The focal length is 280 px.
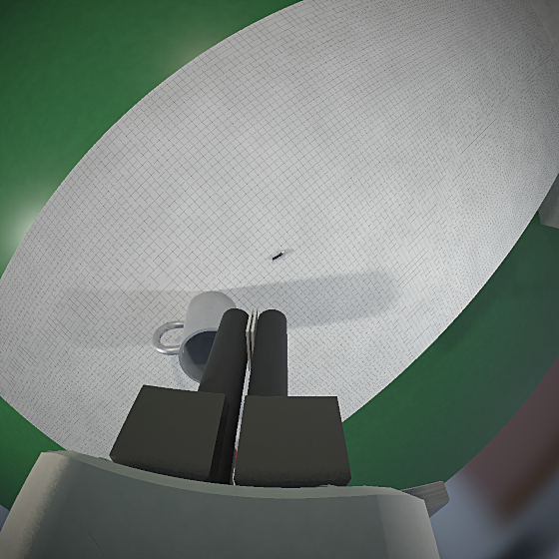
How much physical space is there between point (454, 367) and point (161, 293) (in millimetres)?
2341

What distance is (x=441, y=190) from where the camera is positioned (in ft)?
1.294

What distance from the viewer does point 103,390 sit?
14.39 inches

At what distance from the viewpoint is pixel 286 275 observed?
377mm

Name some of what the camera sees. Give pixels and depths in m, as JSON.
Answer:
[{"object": "mug", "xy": [198, 321], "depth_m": 0.277}]

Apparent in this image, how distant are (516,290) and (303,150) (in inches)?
102.77

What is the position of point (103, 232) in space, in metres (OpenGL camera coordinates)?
(-0.223, 0.060, -0.305)

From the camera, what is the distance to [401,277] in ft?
1.385

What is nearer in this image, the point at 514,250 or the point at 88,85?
the point at 88,85

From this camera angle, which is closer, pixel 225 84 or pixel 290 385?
pixel 225 84

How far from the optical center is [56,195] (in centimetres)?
27.4

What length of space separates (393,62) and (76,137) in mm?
1299

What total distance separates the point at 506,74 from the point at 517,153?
0.615 feet

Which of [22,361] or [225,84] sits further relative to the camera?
[22,361]

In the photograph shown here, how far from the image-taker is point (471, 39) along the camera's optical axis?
0.318m

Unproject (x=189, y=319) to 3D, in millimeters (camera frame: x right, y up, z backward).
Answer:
(-99, -44, -297)

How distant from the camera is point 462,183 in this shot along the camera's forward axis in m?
0.400

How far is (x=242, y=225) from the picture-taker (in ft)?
1.131
